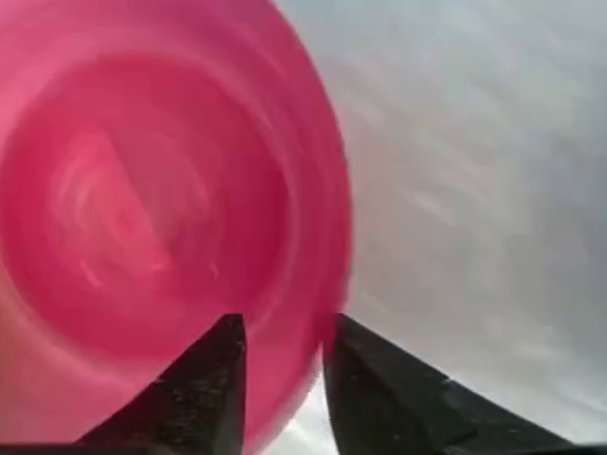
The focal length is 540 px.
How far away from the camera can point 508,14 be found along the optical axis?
14.1 cm

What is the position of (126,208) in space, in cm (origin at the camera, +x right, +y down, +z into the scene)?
(-4.4, -0.5, 12.8)

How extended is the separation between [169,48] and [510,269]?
102 mm

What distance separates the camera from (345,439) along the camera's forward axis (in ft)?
0.287

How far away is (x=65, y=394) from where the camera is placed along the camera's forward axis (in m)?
0.132

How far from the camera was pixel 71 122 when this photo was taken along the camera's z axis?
12.7 cm

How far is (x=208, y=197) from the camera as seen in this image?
127 mm

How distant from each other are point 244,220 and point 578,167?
0.083 m

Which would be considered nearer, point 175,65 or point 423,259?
point 175,65

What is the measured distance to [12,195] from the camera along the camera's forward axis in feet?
0.427

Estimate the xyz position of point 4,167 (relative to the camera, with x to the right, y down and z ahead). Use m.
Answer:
(-0.078, -0.016, 0.130)

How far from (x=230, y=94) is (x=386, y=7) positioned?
1.94 inches

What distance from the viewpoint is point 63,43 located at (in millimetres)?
125

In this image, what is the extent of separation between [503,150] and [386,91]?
3.3 cm

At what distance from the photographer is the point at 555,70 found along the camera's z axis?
0.461 feet

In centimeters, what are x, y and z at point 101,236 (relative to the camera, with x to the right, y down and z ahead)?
(-5.1, 0.2, 12.9)

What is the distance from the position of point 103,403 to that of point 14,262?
0.143ft

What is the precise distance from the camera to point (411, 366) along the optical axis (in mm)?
82

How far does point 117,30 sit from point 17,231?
0.057 m
